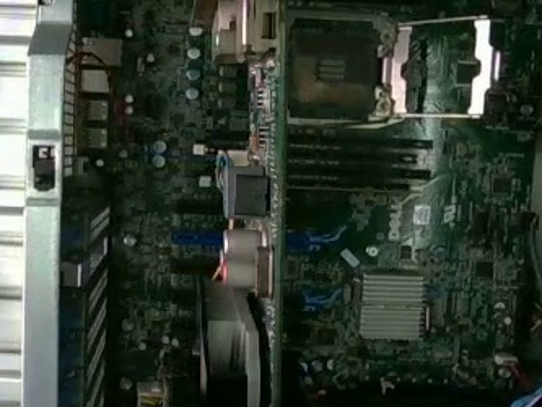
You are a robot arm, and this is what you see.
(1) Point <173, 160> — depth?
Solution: 426 mm
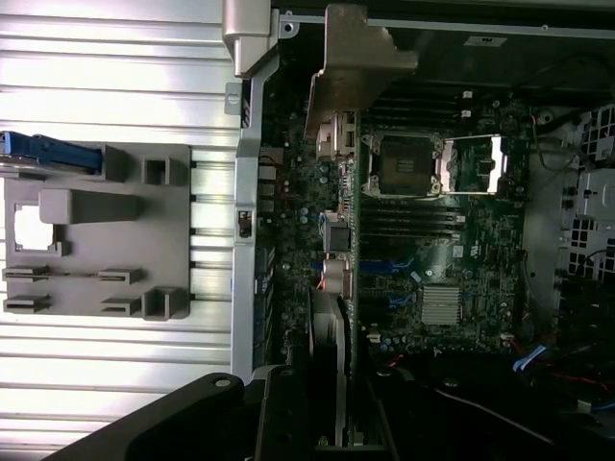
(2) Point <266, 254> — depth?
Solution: 332 mm
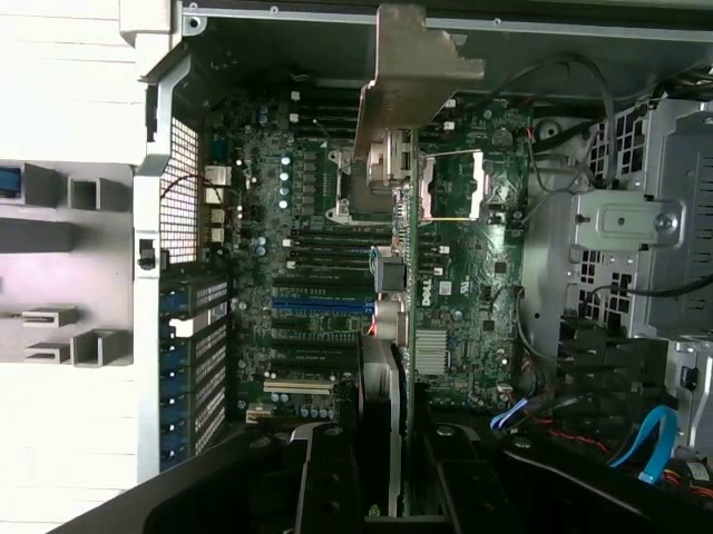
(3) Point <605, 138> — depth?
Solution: 406 mm
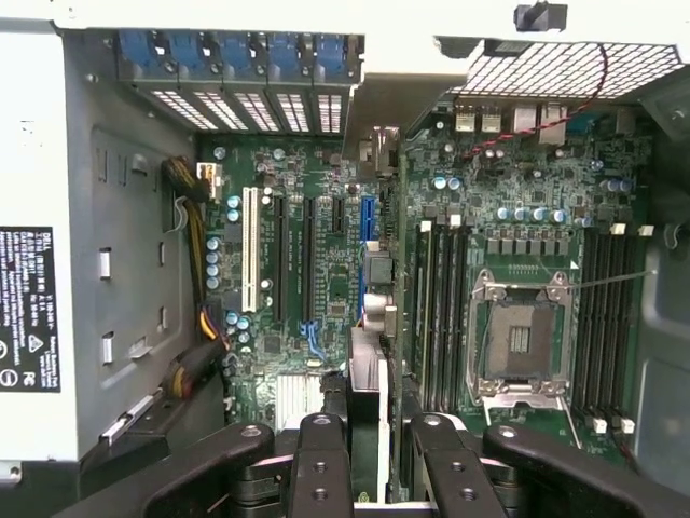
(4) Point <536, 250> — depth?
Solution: 303 mm
